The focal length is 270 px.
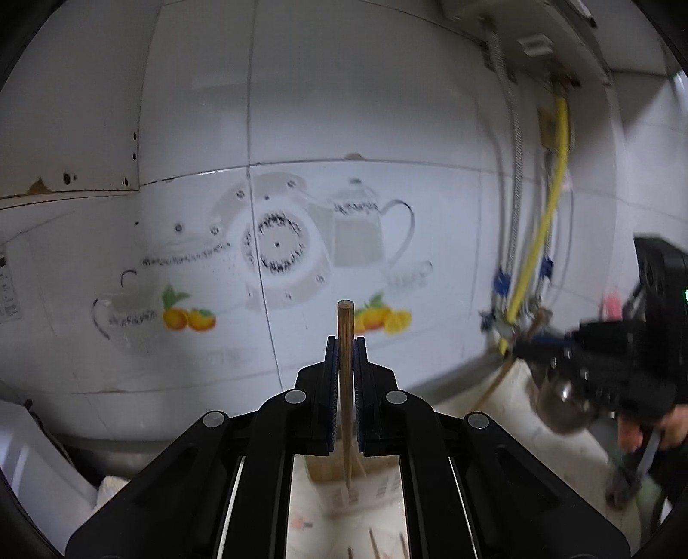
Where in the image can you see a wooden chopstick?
[345, 326]

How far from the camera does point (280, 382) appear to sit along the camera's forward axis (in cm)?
33.1

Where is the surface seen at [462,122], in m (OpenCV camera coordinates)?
(0.170, -0.228, 0.315)

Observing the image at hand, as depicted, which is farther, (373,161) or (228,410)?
(228,410)

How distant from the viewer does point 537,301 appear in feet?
1.49

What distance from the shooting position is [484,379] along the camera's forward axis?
47.9 centimetres

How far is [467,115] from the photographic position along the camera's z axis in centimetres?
31.4

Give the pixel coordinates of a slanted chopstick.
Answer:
[494,387]

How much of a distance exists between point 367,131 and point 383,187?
71 millimetres

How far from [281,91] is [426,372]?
47.2 cm

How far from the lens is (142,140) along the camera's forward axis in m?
0.18

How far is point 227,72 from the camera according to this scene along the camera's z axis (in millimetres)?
196

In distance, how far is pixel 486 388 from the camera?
1.556 ft

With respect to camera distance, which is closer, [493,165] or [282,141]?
[282,141]

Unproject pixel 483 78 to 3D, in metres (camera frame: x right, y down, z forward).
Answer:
(0.230, -0.335, 0.305)

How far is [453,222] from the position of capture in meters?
0.36

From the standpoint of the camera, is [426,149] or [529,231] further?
[529,231]

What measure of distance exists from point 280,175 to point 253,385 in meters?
0.26

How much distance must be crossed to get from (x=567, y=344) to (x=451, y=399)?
35.4 cm
